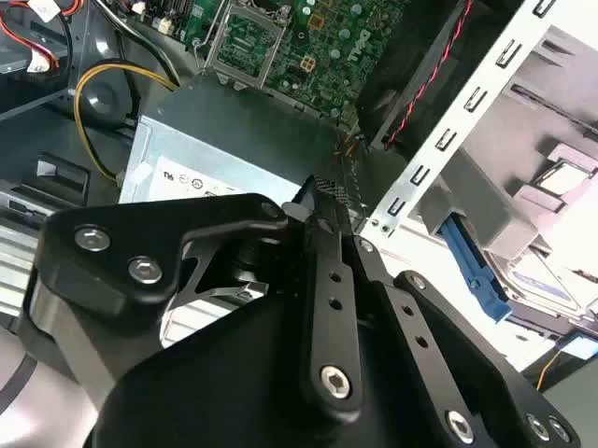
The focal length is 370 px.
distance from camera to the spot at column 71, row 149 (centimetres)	30.0
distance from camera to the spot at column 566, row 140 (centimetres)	34.7
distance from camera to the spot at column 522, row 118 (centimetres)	33.9
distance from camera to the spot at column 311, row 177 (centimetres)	16.5
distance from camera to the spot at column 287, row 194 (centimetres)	22.1
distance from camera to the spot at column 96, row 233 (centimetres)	7.5
